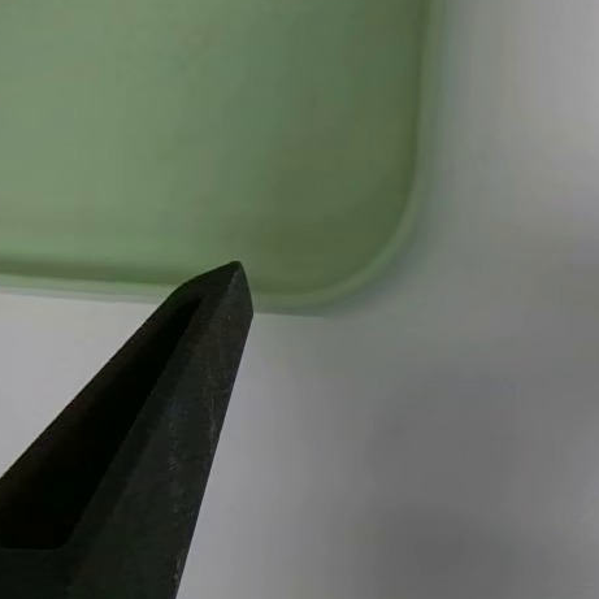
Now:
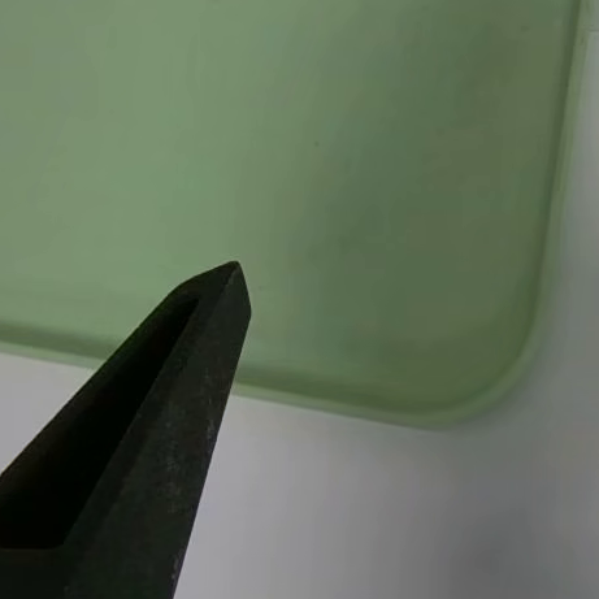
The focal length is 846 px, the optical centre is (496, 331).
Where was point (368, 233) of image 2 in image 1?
[239, 117]
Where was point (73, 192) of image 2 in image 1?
out of view
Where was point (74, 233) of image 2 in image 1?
out of view
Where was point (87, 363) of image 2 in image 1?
out of view
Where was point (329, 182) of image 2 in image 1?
[194, 67]
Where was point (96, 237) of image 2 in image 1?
out of view
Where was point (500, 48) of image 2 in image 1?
out of view
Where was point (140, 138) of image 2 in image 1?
out of view
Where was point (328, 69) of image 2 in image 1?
out of view
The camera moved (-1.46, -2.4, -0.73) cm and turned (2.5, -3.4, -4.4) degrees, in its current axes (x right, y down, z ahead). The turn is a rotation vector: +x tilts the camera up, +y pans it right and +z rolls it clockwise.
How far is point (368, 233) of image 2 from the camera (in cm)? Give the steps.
In image 1: (239, 117)
Lens distortion: small
Corrected for the turn = (239, 117) rotated by (-2.5, 3.4, 4.4) degrees = (310, 142)
Parallax in y = 142 - 233 = -91 px
Pixels from centre = 142 - 331 = -189 px
Depth = (focal length * move down - pixels from centre * move ahead) / parallax = (846 * (-2.4) - (-189) * (-0.73)) / (-91) = (-2030.4 - 137.97) / (-91) = -2168.37 / (-91) = 23.8 cm
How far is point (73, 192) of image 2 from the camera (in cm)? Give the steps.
In image 1: out of view, so can't triangulate
Estimated depth ≈ 25.7 cm
